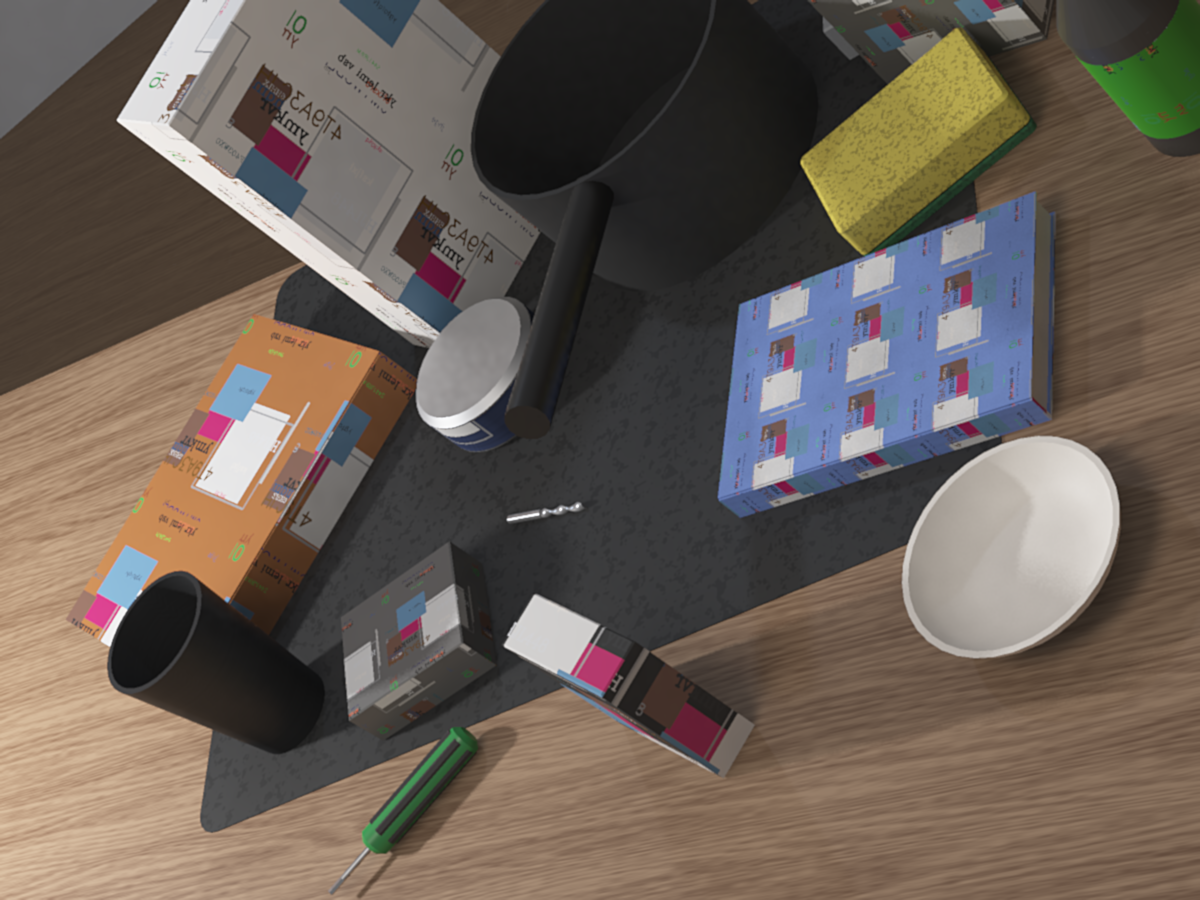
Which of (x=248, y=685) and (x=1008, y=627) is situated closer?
(x=1008, y=627)

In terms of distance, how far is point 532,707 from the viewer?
3.736 feet

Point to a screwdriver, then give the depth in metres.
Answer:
[415,795], 1.140 metres

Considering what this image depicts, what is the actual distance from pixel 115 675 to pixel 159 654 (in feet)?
0.119

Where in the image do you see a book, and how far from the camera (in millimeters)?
(893, 358), 1066 millimeters

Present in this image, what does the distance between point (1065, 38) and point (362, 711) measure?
490 millimetres

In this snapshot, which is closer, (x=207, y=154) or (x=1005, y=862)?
(x=1005, y=862)

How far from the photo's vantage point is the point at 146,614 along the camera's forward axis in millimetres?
1236

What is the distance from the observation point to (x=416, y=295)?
129.8cm

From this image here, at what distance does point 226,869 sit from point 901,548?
437 mm

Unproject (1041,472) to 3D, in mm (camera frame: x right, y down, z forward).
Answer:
(190, 10, 980)

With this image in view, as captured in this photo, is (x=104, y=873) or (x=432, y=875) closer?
(x=432, y=875)

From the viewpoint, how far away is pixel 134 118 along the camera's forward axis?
121.7cm

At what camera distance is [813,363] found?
1.101 meters

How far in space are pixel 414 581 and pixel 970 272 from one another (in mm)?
343

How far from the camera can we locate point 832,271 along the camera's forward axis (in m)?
1.126

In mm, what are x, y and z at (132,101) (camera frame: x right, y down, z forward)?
(-252, -188, 1229)

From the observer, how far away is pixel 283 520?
1311 millimetres

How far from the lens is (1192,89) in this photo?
1002 millimetres
